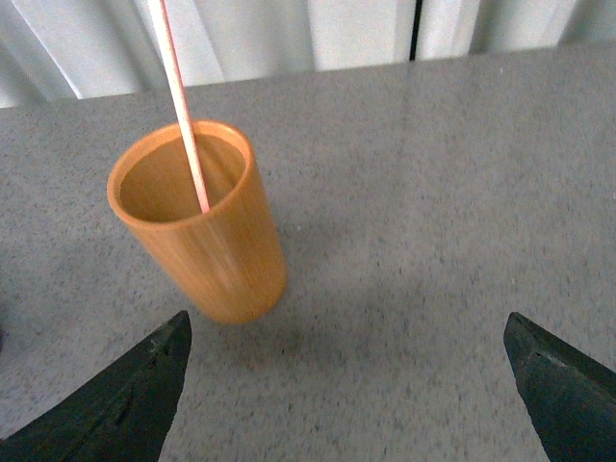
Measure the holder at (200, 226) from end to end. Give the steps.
Physical size ≈ 14.5 cm
Edges: (146, 135), (282, 294)
Size in pixels = √((282 - 146)² + (294 - 135)²) = 209 px
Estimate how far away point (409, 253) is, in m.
0.31
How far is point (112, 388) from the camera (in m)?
0.07
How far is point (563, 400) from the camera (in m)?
0.08
